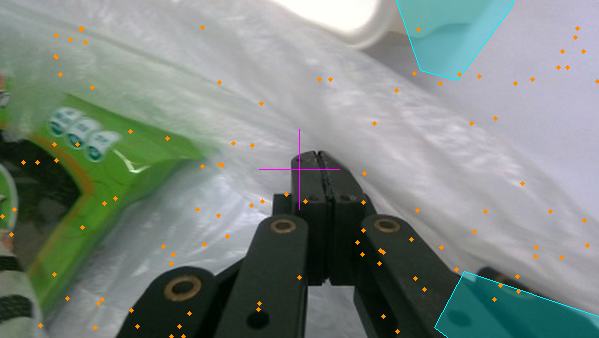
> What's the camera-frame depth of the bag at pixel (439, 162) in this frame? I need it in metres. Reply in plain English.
0.098m, roughly.
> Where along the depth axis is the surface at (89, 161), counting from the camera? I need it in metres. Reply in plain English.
Depth: 0.104m.
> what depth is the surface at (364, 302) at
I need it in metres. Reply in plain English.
Close to 0.072m.
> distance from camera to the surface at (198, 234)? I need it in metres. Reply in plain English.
Approximately 0.104m.
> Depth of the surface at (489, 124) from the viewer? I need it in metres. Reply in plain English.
About 0.111m.
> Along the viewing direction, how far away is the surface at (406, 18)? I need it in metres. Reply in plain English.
Looks like 0.109m.
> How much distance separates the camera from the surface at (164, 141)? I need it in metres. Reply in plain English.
Around 0.116m.
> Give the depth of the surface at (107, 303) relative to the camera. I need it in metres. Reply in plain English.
It's 0.109m away.
